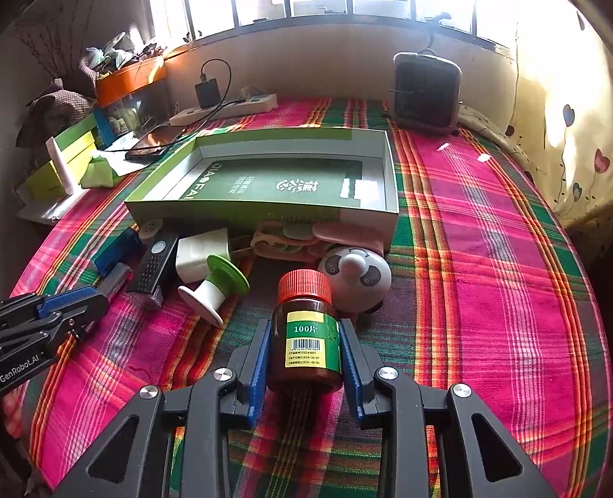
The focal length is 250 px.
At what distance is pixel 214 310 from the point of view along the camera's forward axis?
0.125 metres

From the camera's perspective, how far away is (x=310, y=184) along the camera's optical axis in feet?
0.782

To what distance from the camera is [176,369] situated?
0.404 ft

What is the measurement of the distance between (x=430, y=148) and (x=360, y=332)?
29.0 cm

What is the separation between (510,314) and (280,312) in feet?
0.519

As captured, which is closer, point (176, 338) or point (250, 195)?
point (176, 338)

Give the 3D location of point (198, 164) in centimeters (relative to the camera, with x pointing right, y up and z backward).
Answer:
(-14.6, 11.7, -30.3)

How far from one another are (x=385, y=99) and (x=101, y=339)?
64.5 centimetres

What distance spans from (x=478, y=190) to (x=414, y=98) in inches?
7.53

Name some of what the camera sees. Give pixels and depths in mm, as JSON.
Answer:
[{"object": "black charger", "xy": [207, 92], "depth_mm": 454}, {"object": "brown pill bottle", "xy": [306, 349], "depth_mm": 91}]

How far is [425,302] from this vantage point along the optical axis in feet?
0.472

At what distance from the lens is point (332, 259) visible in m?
0.151

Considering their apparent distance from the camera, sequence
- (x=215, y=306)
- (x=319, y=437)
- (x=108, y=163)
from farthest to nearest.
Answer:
1. (x=108, y=163)
2. (x=215, y=306)
3. (x=319, y=437)

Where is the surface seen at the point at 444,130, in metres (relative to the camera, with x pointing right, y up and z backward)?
(0.223, 0.194, -0.328)

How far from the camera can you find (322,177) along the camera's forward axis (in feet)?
0.808

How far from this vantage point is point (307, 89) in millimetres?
517

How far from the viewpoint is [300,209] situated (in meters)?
0.165

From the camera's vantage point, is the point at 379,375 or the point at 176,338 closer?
the point at 379,375
